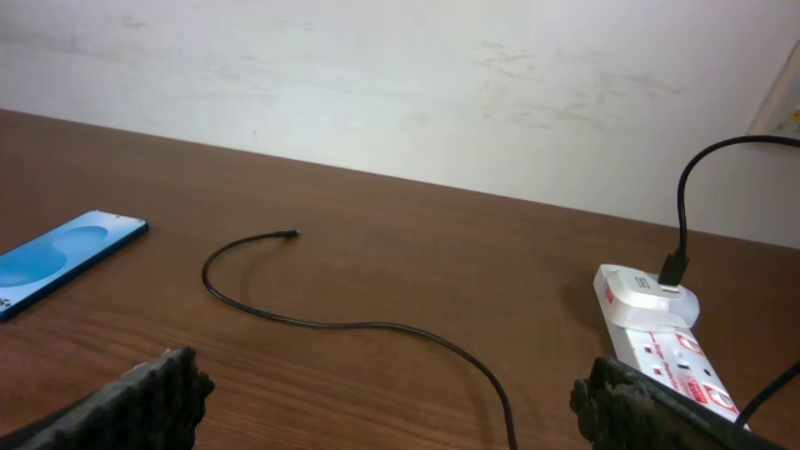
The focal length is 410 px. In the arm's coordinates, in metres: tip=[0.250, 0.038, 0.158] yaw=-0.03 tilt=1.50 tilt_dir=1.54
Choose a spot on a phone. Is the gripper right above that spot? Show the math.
Phone: at (56, 256)
Where the gripper would land: below the image
Error right in the image ≈ -0.301 m
Error up in the image ≈ 0.239 m
Image right, in the arm's axes = (cos(yaw), sin(yaw)) = (cos(-0.03), sin(-0.03)) = (1.000, -0.030)
Image up, in the arm's axes = (-sin(yaw), cos(yaw)) = (0.030, 1.000)
Move = error right × image right + error up × image up = -0.301 × (1.000, -0.030) + 0.239 × (0.030, 1.000) = (-0.294, 0.248) m
Target = tip + move = (0.250, 0.038) + (-0.294, 0.248) = (-0.044, 0.286) m
Length of the move = √((-0.294)² + 0.248²) = 0.385 m
Lined up (within 0.02 m)? 0.385 ≥ 0.02, so no
